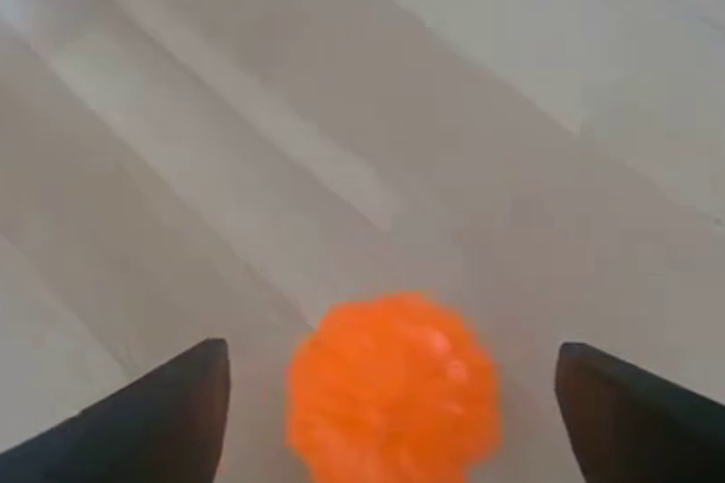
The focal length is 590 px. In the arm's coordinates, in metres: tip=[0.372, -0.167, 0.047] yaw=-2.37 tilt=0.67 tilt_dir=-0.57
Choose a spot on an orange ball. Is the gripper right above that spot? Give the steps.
Orange ball: pixel (391, 404)
Going straight down, the gripper lands at: (411, 391)
Offset right in the picture ≈ -0.004 m
Offset up in the picture ≈ -0.003 m
Picture right, in the arm's axes = (cos(yaw), sin(yaw)) = (cos(-2.37), sin(-2.37)) = (-0.717, -0.697)
Picture up, in the arm's axes = (-sin(yaw), cos(yaw)) = (0.697, -0.717)
Move = offset right × picture right + offset up × picture up = -0.004 × (-0.717, -0.697) + (-0.003) × (0.697, -0.717) = (0.001, 0.005) m
New position = tip + move = (0.372, -0.167) + (0.001, 0.005) = (0.373, -0.162) m
Length of the move = √(0.001² + 0.005²) = 0.005 m
Lined up (within 0.02 m)? 0.005 < 0.02, so yes
